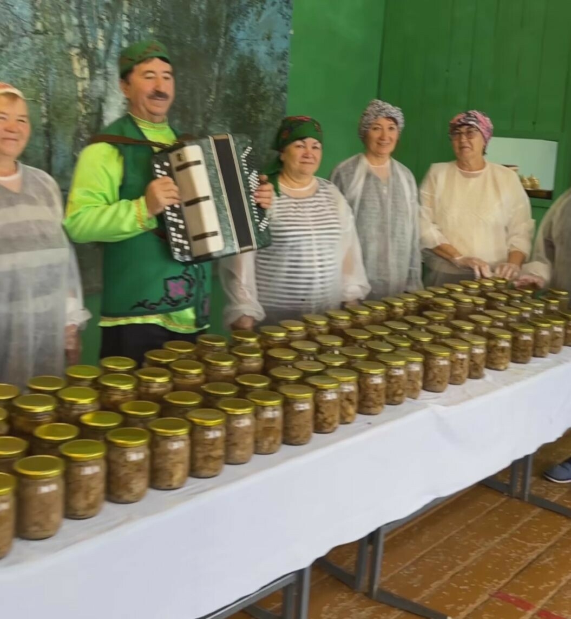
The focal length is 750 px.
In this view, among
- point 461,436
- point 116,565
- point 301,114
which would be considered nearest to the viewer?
point 116,565

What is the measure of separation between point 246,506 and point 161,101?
45.3 inches

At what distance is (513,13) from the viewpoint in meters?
4.15

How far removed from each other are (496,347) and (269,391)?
0.80m

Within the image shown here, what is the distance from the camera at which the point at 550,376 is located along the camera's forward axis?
2.08 metres

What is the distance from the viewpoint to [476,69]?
14.3ft

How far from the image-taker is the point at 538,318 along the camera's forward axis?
2289 millimetres

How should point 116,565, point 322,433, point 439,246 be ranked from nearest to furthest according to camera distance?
point 116,565, point 322,433, point 439,246

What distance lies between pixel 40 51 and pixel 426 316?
1.93 m

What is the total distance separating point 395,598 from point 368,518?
60 centimetres

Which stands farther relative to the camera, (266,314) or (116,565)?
(266,314)

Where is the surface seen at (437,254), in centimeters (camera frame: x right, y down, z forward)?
(59, -22, 291)

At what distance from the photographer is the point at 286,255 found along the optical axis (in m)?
2.34

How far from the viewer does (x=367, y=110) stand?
272 cm

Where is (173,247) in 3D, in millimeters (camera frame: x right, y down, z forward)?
(-294, -162, 1956)

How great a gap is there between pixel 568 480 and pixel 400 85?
2.76m

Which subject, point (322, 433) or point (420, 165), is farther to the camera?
point (420, 165)

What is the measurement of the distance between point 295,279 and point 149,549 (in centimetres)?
129

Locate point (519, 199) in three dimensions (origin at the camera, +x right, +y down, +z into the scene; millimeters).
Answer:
(926, -436, 2949)

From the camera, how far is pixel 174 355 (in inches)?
63.2

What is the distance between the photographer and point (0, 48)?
284 centimetres

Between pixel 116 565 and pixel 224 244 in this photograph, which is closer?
pixel 116 565

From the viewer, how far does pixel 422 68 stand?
4621 millimetres
